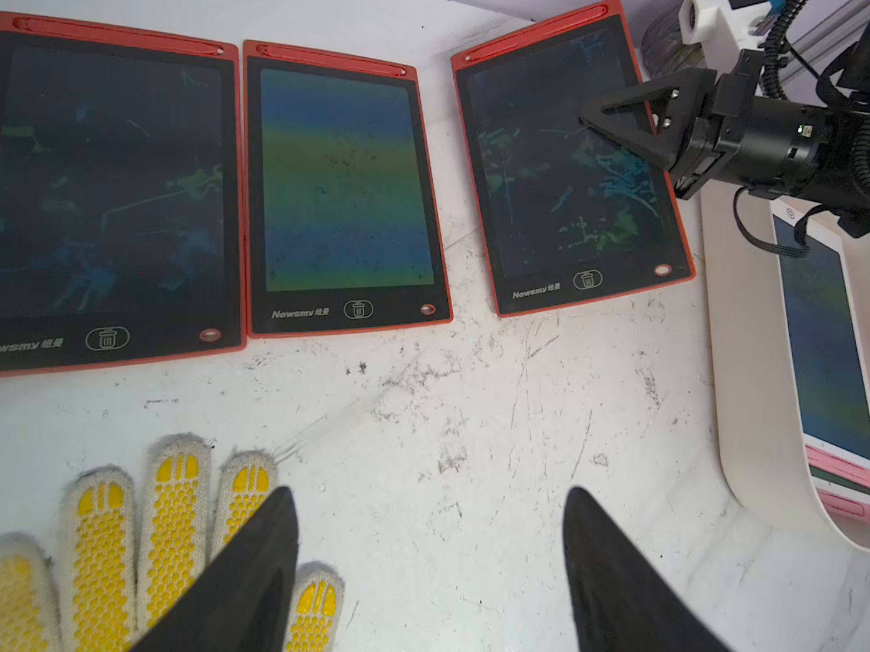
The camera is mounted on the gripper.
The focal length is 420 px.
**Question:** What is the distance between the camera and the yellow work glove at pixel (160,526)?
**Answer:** 0.219 m or so.

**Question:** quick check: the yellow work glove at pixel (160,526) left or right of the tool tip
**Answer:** Left for the yellow work glove at pixel (160,526).

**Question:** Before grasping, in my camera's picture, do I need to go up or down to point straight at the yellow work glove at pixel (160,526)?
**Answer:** Down in the wrist-cam view.

